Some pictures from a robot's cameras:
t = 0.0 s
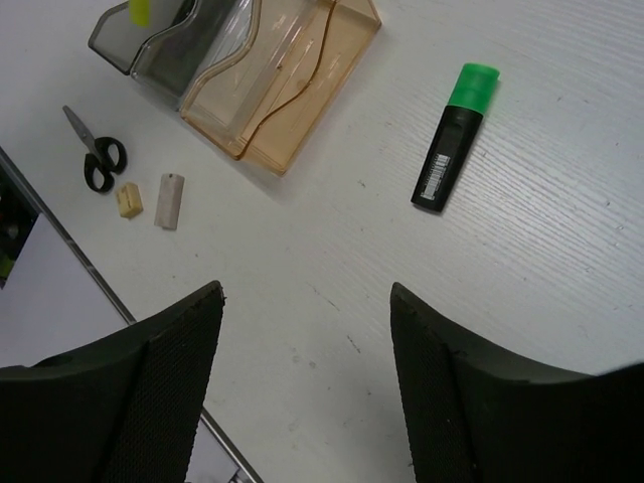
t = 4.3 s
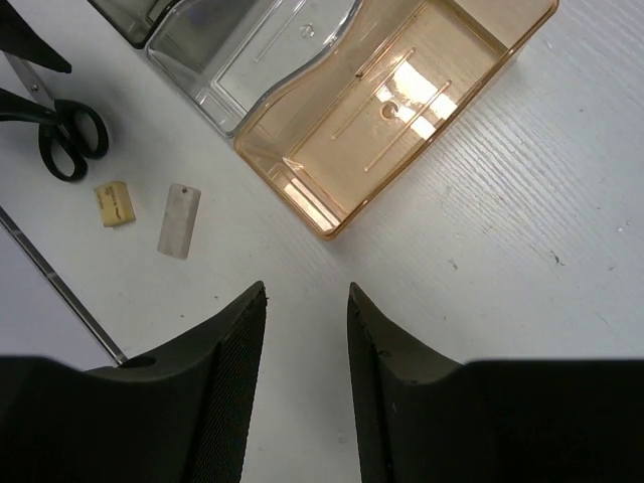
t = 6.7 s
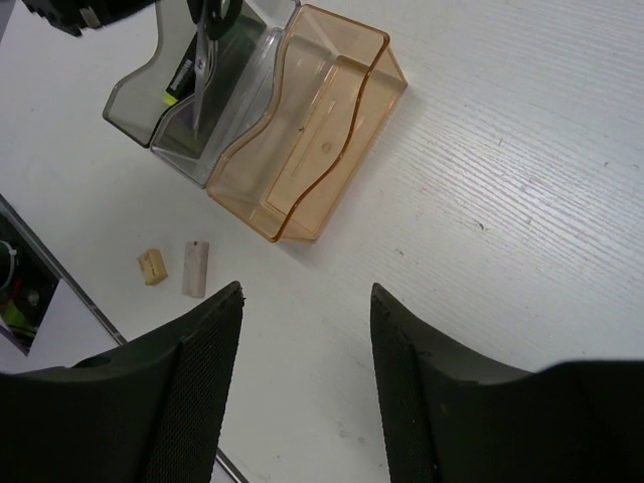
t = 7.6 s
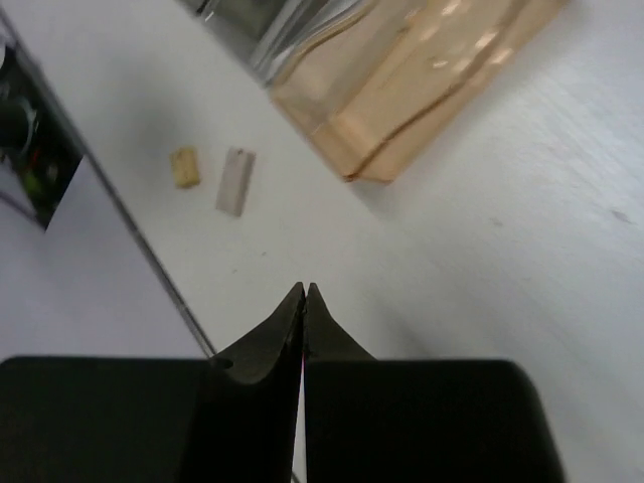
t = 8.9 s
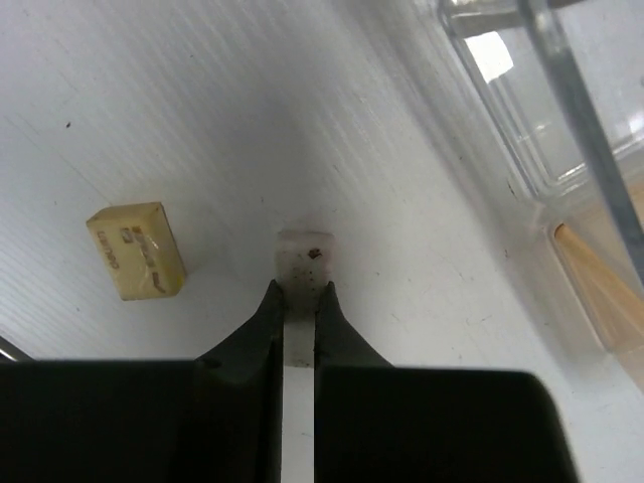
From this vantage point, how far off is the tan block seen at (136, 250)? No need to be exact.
Around 5 inches.

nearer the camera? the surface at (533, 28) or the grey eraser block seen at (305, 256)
The surface at (533, 28).

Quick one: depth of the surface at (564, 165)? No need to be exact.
Around 5 inches.

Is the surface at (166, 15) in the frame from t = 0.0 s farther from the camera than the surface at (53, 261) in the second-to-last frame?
No.

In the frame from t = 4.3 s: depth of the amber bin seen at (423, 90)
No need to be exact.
Around 10 inches.

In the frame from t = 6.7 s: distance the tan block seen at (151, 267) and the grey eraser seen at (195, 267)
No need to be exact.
Around 2 inches.

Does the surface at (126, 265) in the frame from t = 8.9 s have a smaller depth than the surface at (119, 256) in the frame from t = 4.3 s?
Yes.

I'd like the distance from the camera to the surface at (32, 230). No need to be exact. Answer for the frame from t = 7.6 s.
Around 20 inches.

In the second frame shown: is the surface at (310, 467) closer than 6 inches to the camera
No.

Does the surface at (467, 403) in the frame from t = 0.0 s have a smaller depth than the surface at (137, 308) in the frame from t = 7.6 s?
Yes.

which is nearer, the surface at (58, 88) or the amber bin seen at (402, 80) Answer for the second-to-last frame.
The amber bin seen at (402, 80).

